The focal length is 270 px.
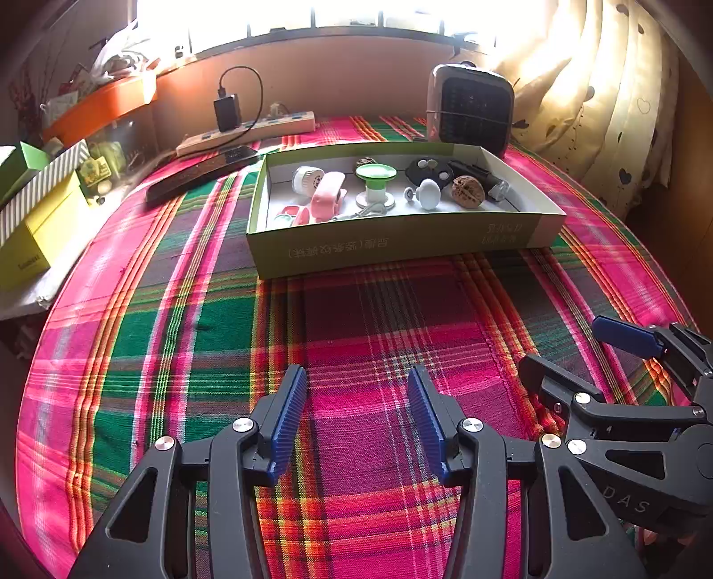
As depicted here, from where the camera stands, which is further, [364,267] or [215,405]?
[364,267]

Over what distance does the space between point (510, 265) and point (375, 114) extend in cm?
50.4

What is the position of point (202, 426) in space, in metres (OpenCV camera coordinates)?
(-0.074, 0.060, 0.108)

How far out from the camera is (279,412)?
8.3cm

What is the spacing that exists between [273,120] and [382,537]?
53.6 centimetres

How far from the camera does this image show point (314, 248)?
0.154 m

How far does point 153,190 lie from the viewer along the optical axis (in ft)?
0.865

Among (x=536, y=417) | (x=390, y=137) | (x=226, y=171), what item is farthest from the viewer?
(x=390, y=137)

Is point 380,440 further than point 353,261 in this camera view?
No

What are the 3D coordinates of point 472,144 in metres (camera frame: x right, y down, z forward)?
(0.151, -0.206, 0.293)

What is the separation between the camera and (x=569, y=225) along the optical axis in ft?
0.739

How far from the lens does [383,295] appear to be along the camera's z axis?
160mm

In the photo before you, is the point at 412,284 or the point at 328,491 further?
the point at 412,284

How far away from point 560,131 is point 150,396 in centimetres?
79.7

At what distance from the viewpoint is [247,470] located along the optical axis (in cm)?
6.3

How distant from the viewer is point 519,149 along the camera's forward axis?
1.333ft

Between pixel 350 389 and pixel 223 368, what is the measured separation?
6.8 cm

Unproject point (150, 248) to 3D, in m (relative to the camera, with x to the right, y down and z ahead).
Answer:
(-0.192, -0.051, 0.201)

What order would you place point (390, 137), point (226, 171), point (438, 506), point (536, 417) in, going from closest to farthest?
point (438, 506) < point (536, 417) < point (226, 171) < point (390, 137)

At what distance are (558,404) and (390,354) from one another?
8.5cm

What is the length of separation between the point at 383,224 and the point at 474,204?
0.121 meters

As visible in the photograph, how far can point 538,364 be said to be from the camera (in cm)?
10.8

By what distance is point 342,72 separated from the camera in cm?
42.7
